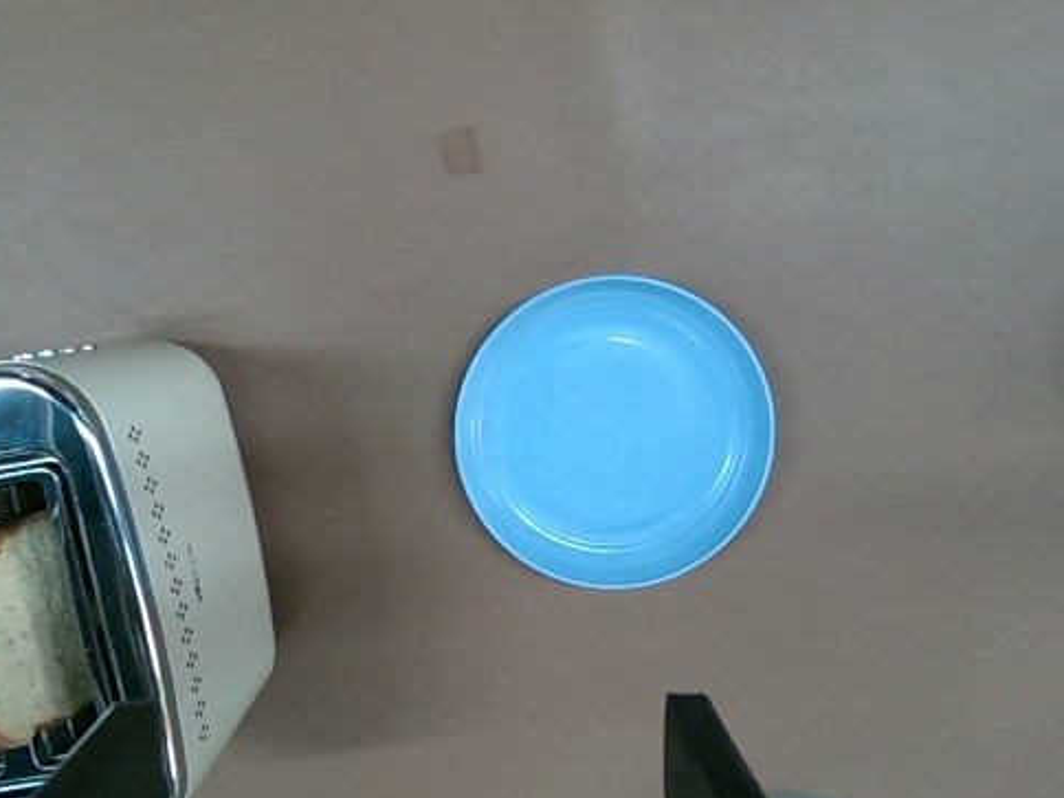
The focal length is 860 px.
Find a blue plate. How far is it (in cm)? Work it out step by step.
Position in the image: (614, 407)
Edges: (456, 431), (774, 431)
Apparent span = 774 - 456 = 318 px
True span ~ 19.8 cm
Depth = focal length * true span / apparent span = 860 * 19.8 / 318 = 53.5 cm
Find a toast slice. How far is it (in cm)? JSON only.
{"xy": [5, 627], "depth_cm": 38.0}
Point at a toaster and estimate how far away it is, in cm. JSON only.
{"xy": [111, 438], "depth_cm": 39.4}
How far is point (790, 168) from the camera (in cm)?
52.8
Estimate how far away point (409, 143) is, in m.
0.537
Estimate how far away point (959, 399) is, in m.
0.541
